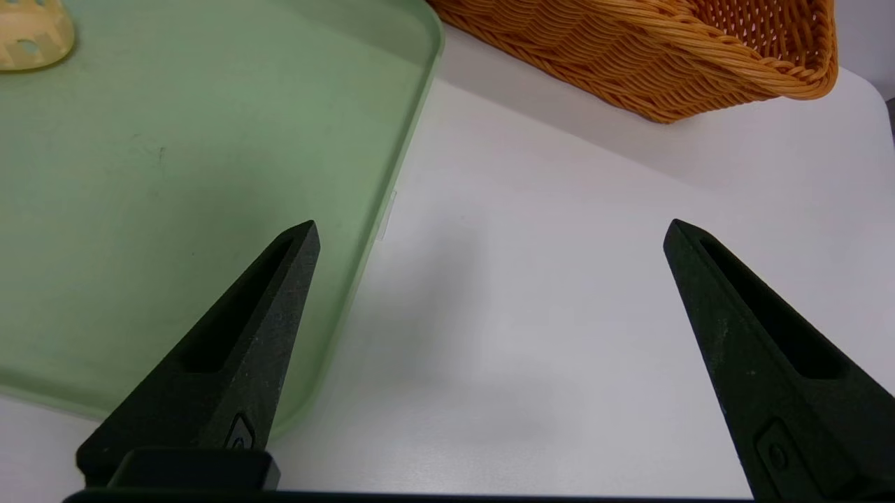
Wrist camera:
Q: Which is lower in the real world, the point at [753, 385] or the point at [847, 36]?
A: the point at [847, 36]
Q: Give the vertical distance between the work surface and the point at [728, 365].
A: 0.146 m
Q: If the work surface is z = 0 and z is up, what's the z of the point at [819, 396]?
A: 0.165 m
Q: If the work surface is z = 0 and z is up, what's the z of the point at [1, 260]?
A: 0.000 m
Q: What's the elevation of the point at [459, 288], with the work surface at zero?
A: 0.000 m
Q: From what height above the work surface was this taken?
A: 0.218 m
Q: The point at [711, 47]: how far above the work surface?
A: 0.085 m
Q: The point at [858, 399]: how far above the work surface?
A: 0.167 m
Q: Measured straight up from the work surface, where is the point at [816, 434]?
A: 0.165 m
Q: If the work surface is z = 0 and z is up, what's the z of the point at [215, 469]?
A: 0.151 m
